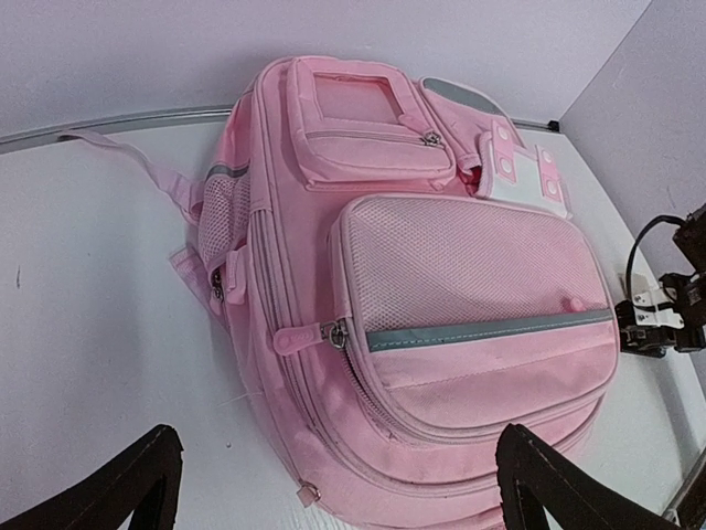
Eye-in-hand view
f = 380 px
### Need depth of the spot at pixel column 344, row 303 from the camera. Measure in metres. Format: JSON
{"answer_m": 0.18}

### The spot at pixel column 619, row 415 — depth in metres? Format: JSON
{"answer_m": 0.38}

### So how far away from us is the spot at pixel column 86, row 367 in this picture in metres? Format: JSON
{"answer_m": 0.26}

### From where this photo was taken, how far away is the spot at pixel column 444, row 137 in metres? Format: JSON
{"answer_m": 0.28}

### Q: distance between the spot at pixel column 444, row 137 and the spot at pixel column 344, row 303 in metres? Format: JSON
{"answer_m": 0.17}

### How far off is the spot at pixel column 651, row 283 from whoever took this picture in metres? Format: JSON
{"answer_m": 0.54}

### Distance of the spot at pixel column 482, row 254 from the lens in metres? Format: JSON
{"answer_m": 0.22}

